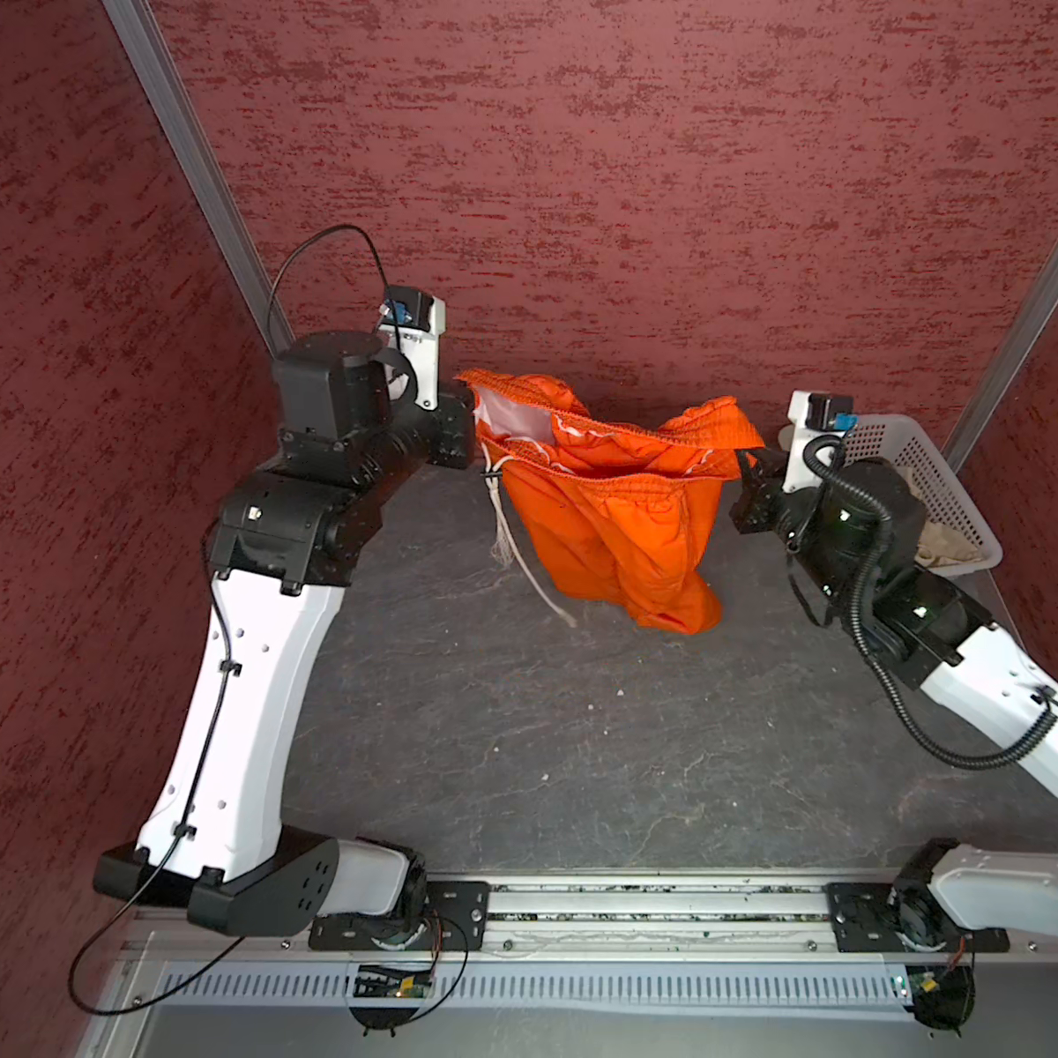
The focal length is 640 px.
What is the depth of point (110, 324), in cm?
71.4
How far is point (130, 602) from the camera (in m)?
0.741
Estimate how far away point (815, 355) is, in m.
1.082
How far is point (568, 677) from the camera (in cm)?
95.9
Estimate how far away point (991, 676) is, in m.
0.466
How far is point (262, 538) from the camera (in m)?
0.396
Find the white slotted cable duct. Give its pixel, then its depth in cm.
(331, 988), 71.2 cm
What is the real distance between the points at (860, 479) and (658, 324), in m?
0.615
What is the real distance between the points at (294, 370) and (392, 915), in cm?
54.1
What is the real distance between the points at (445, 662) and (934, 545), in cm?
81.7
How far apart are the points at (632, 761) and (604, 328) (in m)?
0.663
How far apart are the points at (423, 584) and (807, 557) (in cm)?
70.0
